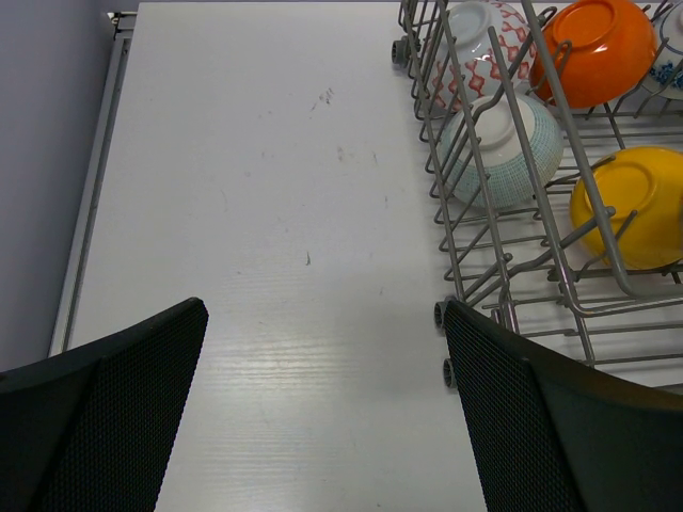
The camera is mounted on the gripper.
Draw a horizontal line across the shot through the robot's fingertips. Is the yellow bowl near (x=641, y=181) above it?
yep
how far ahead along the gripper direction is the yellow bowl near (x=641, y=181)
approx. 18.1 centimetres
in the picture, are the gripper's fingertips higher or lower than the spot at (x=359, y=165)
lower
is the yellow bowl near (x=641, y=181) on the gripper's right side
yep
